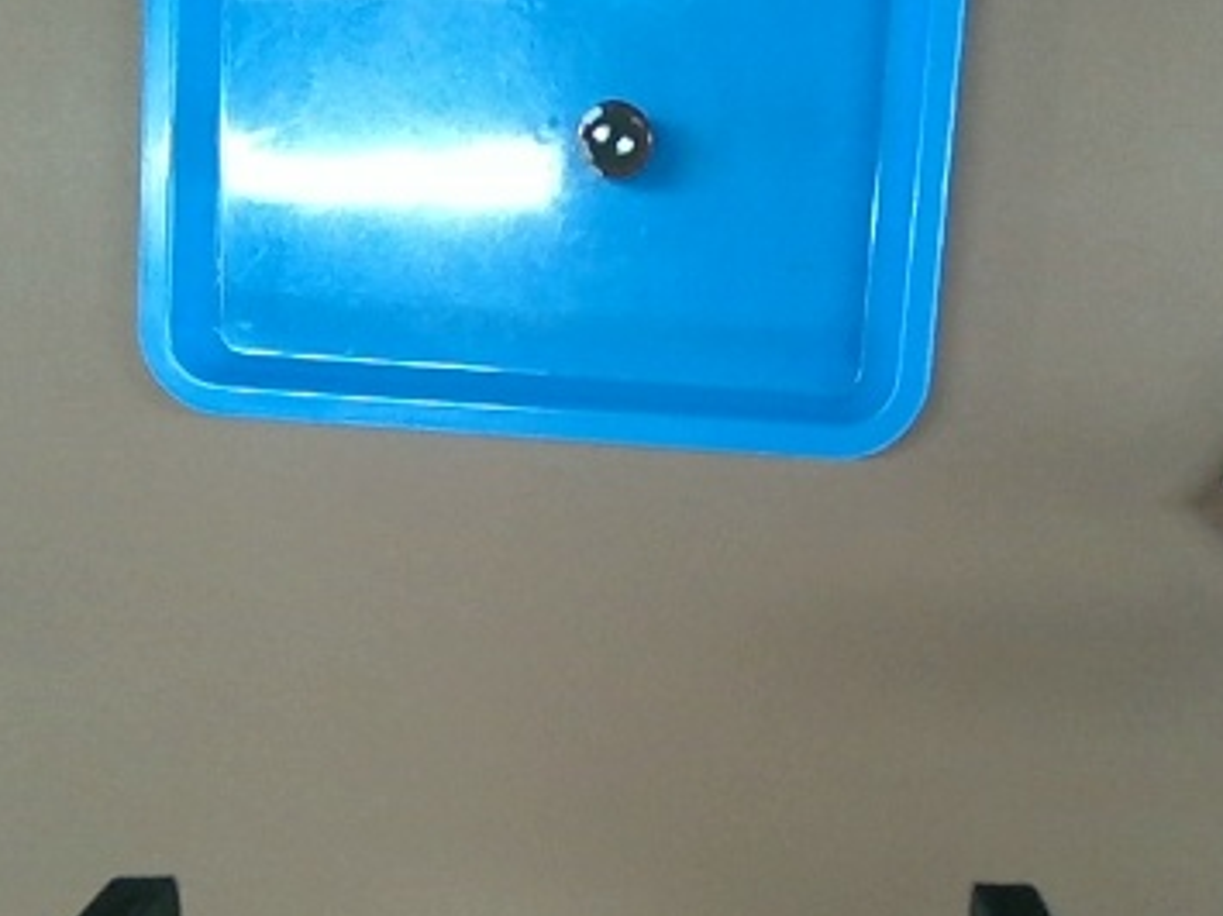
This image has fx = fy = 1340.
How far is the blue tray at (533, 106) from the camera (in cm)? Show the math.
Actual size: about 33.1 cm
Edges: (145, 80), (949, 134)
Size in the image = sqrt((949 - 145)^2 + (134 - 80)^2) = 806 px
Depth = focal length * actual size / size in the image = 1340 * 33.1 / 806 = 55.0 cm
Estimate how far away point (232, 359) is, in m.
0.581
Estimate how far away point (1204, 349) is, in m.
0.577
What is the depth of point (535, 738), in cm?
60.8
